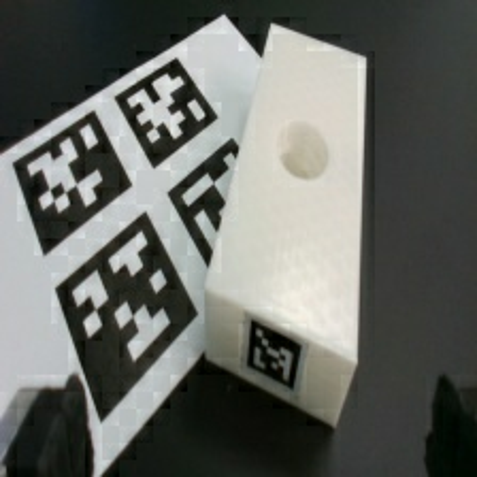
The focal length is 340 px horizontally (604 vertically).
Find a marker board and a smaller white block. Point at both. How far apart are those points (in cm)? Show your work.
Marker board: at (107, 214), depth: about 18.0 cm
Smaller white block: at (294, 214), depth: about 14.7 cm
Gap in the image plane: about 9.5 cm
Depth gap = 18.0 - 14.7 = 3.3 cm
Straight-line distance = sqrt(gap in the image plane^2 + depth gap^2) = sqrt(9.5^2 + 3.3^2) = 10.1 cm
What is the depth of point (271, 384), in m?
0.144
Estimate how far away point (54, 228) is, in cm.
17.3
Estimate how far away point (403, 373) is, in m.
0.155
